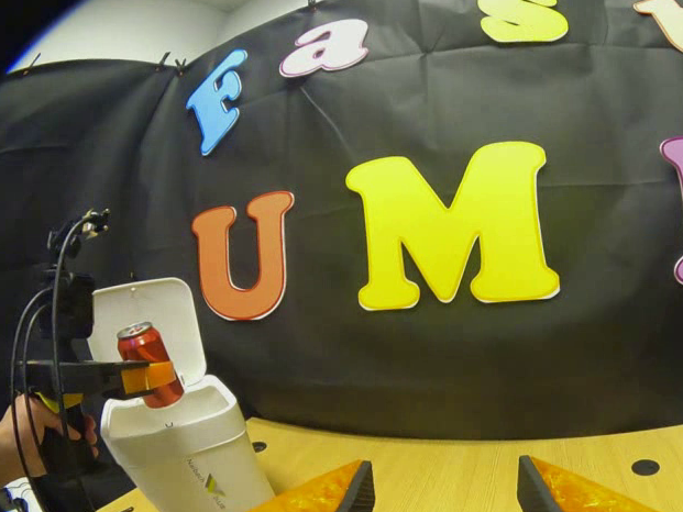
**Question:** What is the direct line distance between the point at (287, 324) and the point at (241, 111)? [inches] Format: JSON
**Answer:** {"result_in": 25.5}

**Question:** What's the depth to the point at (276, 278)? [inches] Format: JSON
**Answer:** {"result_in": 30.1}

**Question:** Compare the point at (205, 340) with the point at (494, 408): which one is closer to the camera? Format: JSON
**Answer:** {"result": "point at (494, 408)"}

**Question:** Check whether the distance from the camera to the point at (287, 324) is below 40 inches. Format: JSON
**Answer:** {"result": true}

